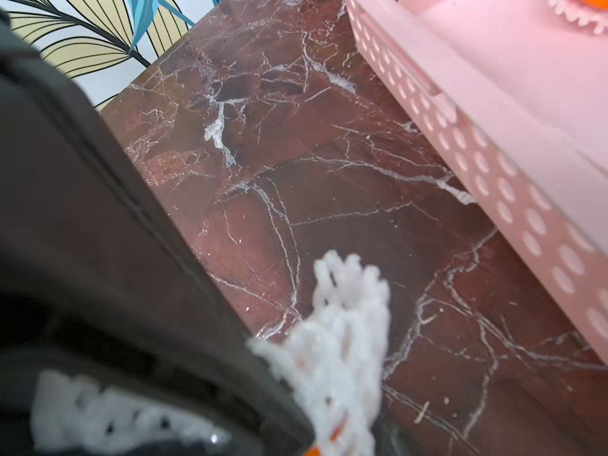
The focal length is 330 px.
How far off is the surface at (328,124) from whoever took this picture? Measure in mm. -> Around 243 millimeters.
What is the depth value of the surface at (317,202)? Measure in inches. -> That's 8.3 inches.
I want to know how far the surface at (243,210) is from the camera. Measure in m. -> It's about 0.226 meters away.
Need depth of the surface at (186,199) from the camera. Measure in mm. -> About 252 millimeters.
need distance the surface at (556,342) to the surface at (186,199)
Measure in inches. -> Close to 8.9 inches.
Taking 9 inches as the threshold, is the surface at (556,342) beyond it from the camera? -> Nope
